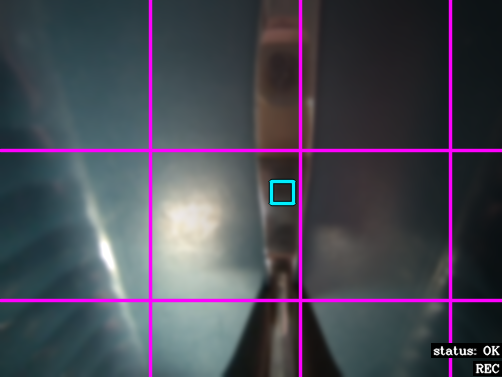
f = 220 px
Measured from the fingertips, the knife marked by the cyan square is 5.1cm away.
